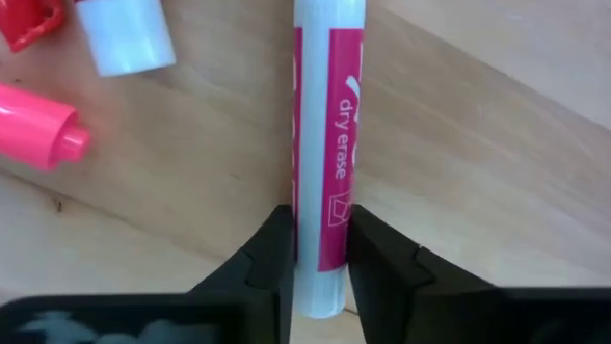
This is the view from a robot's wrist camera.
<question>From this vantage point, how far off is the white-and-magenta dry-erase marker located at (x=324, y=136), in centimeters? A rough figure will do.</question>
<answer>8 centimeters</answer>
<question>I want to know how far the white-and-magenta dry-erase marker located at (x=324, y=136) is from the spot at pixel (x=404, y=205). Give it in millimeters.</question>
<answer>42 millimeters</answer>
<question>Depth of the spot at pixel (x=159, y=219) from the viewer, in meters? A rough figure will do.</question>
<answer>0.11 meters</answer>
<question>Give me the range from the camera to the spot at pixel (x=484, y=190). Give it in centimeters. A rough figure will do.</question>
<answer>11 centimeters</answer>
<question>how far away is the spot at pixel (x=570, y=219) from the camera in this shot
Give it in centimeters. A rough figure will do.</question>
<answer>11 centimeters</answer>
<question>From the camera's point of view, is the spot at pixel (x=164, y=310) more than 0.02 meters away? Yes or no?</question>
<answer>yes</answer>
